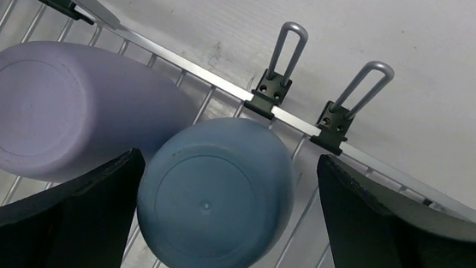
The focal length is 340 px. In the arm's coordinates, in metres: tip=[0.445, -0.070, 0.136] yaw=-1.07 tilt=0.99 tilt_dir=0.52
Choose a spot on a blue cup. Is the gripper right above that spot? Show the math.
Blue cup: pixel (216, 191)
Where the gripper would land: (229, 160)
Gap right in the image: about -0.001 m
Gap up in the image: about -0.011 m
Image right, in the arm's axes = (cos(yaw), sin(yaw)) = (cos(-1.07), sin(-1.07)) = (0.480, -0.877)
Image up, in the arm's axes = (-sin(yaw), cos(yaw)) = (0.877, 0.480)
Move = gap right * image right + gap up * image up = -0.001 * (0.480, -0.877) + (-0.011) * (0.877, 0.480) = (-0.010, -0.004) m
New position = tip + move = (0.445, -0.070) + (-0.010, -0.004) = (0.435, -0.074) m
Distance to move = sqrt((-0.010)^2 + (-0.004)^2) = 0.011 m
Lined up (within 0.02 m)? 0.011 < 0.02, so yes
